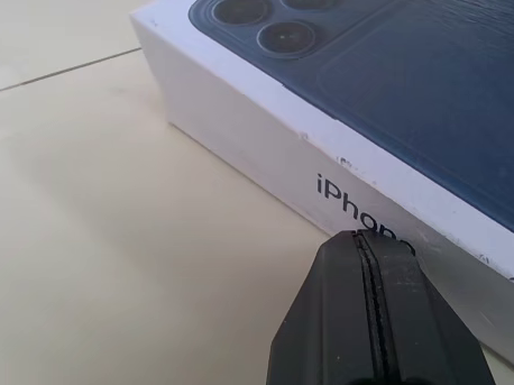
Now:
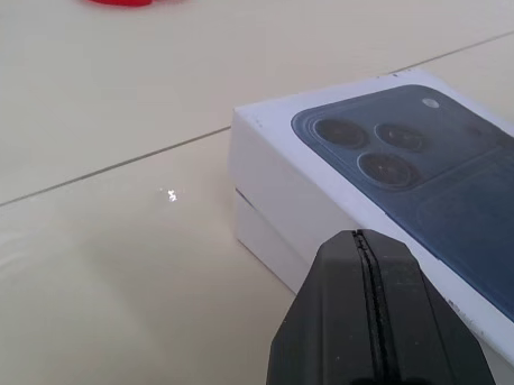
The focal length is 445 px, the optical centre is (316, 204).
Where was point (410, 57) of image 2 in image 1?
out of view
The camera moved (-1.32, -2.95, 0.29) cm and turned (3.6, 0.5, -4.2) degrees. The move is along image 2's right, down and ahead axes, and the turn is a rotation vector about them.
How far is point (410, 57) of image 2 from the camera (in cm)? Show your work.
Same point in image 1: out of view, so can't triangulate
Estimated depth ≈ 35.9 cm
